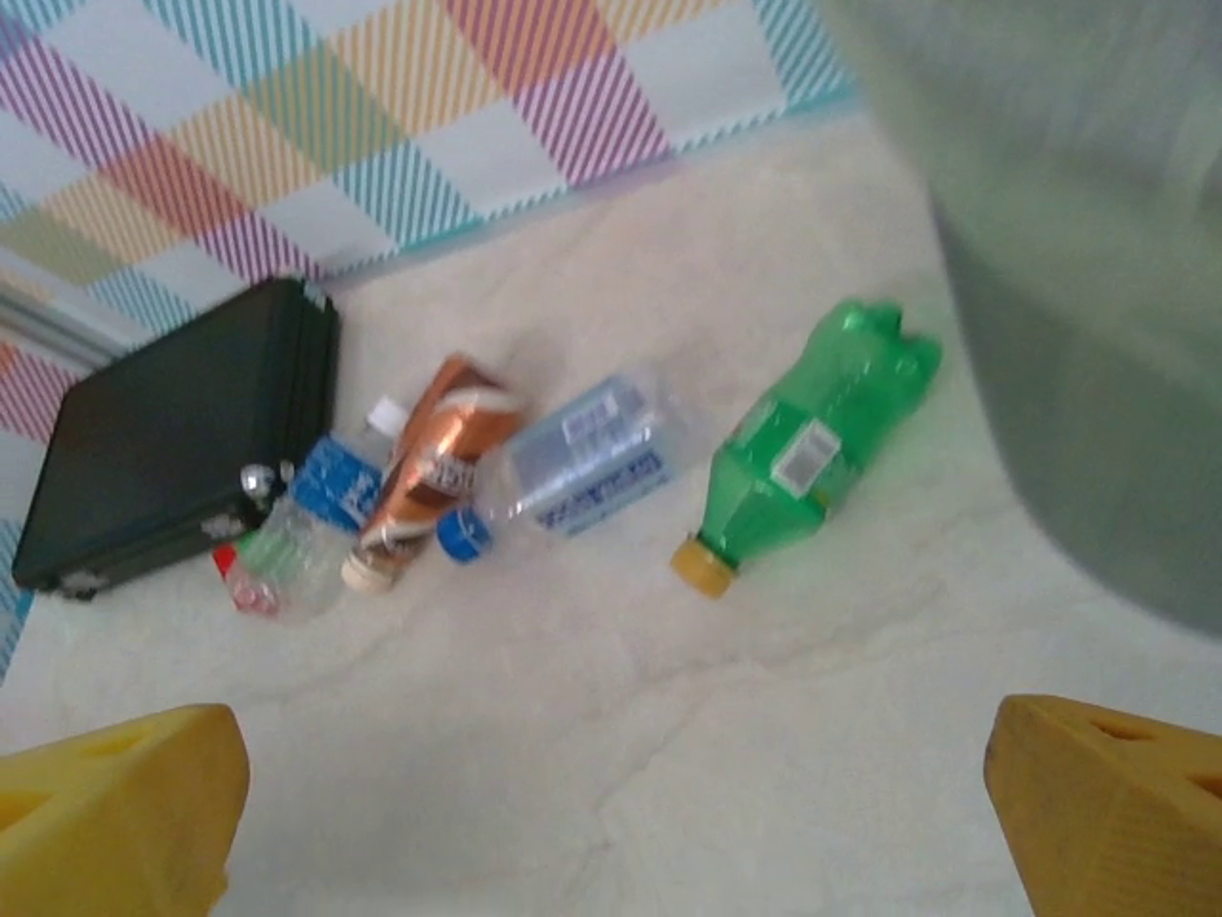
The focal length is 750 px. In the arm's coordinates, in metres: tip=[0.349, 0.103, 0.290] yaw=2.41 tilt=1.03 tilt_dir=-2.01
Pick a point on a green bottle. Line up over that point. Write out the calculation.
Green bottle: at (812, 449)
Spot straight below the gripper: (904, 828)
Gap right in the picture ≈ -0.002 m
Gap up in the picture ≈ 0.151 m
Picture right, in the arm's axes = (cos(yaw), sin(yaw)) = (cos(2.41), sin(2.41)) = (-0.744, 0.668)
Picture up, in the arm's axes = (-sin(yaw), cos(yaw)) = (-0.668, -0.744)
Move = gap right * picture right + gap up * picture up = -0.002 * (-0.744, 0.668) + 0.151 * (-0.668, -0.744) = (-0.099, -0.114) m
Goal = tip + move = (0.349, 0.103) + (-0.099, -0.114) = (0.250, -0.011) m
Distance to move = sqrt((-0.099)^2 + (-0.114)^2) = 0.151 m
Lined up to begin with (within 0.02 m)? 0.151 >= 0.02, so no
